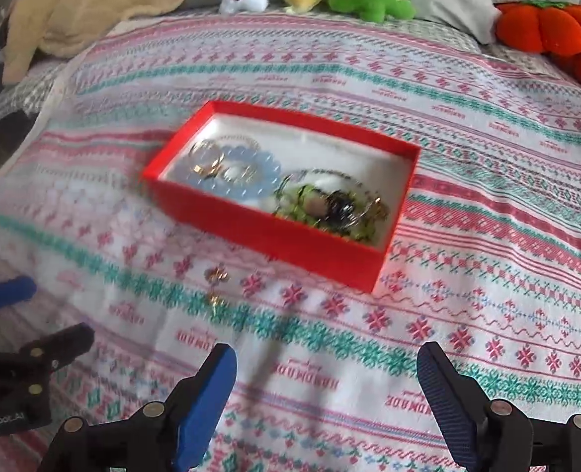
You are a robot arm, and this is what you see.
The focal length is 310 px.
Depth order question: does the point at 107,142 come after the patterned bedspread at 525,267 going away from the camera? Yep.
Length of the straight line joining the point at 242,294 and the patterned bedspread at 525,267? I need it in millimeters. About 221 mm.
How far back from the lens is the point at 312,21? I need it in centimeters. About 39.4 cm.
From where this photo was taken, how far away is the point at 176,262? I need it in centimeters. About 22.3 cm.
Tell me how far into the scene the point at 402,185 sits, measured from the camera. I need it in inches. About 7.7 in.
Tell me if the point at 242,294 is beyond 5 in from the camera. Yep.
